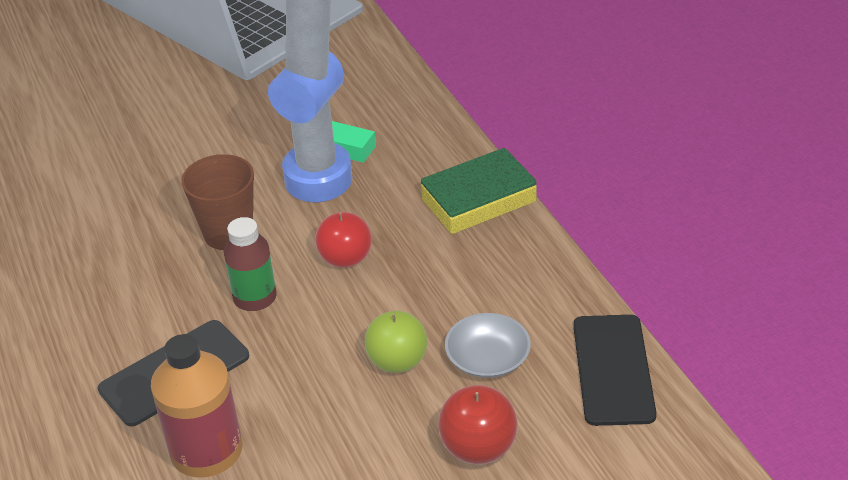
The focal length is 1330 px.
Query: need distance the bowl at pixel (487, 345) to the sponge at pixel (478, 190)
a) 12cm
b) 7cm
c) 4cm
d) 21cm
Result: d)
Query: How far off is the bowl at pixel (487, 345) from whoever took this picture?
a) 135cm
b) 973cm
c) 504cm
d) 261cm
Result: a)
Query: How far from the camera would you say the bottle at pixel (196, 409) is?
a) 250cm
b) 118cm
Result: b)
Query: depth of the sponge at pixel (478, 190)
a) 89cm
b) 54cm
c) 149cm
d) 32cm
Result: c)
Query: How far apart, point to point, are the bottle at pixel (196, 409) and the surface at (176, 397)? Use cm. Round it.
Result: 2cm
